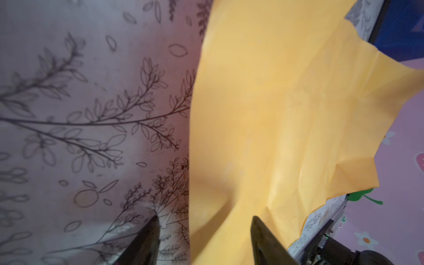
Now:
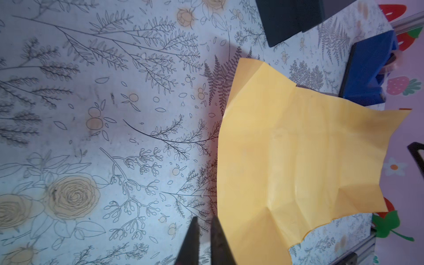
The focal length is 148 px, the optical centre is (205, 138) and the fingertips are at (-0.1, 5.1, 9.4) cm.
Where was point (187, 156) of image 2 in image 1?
[117, 159]
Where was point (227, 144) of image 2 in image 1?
[215, 126]
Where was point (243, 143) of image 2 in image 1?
[246, 121]
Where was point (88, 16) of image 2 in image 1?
out of view
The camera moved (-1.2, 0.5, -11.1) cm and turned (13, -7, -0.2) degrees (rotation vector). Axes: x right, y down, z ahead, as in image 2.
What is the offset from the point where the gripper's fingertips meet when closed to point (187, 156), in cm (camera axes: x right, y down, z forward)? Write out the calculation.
In image 1: (117, 159)
Lens distortion: small
Corrected for the turn = (117, 159) rotated by (-13, 7, 0.2) degrees = (136, 192)
Disparity in x = 136 - 187 = -51 px
Pixels from centre = 136 - 205 = -69 px
Depth = (focal length * move right - pixels from centre * move ahead) / disparity = (148 * (-1.2) - (-69) * (-11.1)) / (-51) = (-177.6 - 765.9) / (-51) = -943.5 / (-51) = 18.5 cm
Right of the camera: about -2.3 cm
Down from the camera: about 2.1 cm
Offset = (right, down, depth) - fingertips = (-2.3, 2.1, 18.5) - (-0.1, 5.1, 9.4) = (-2.2, -3.0, 9.1) cm
Between the fingers? no
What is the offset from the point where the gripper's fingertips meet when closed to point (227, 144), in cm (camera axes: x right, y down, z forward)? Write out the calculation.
In image 1: (215, 126)
Lens distortion: small, but non-square pixels can throw off triangulation
Depth: about 18.4 cm
Right of the camera: about 2.7 cm
Down from the camera: about 0.6 cm
Offset = (right, down, depth) - fingertips = (2.7, 0.6, 18.4) - (-0.1, 5.1, 9.4) = (2.8, -4.5, 9.0) cm
Between the fingers? no
